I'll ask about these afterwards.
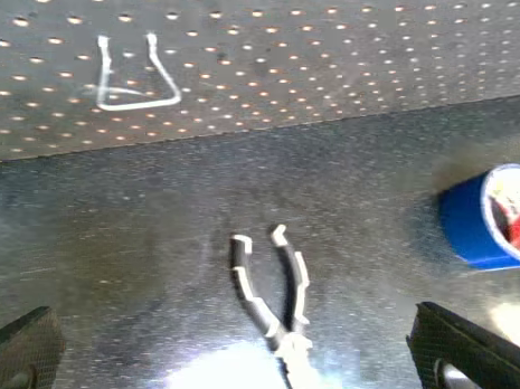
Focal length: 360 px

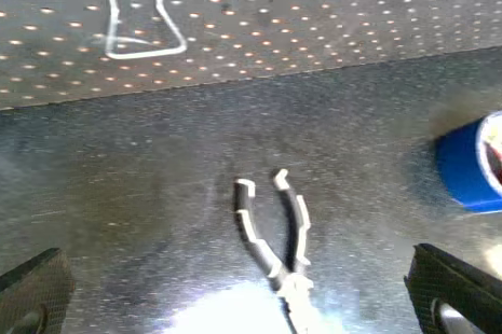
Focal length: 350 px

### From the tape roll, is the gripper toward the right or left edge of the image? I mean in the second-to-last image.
left

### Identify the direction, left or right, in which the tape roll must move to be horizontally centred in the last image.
left

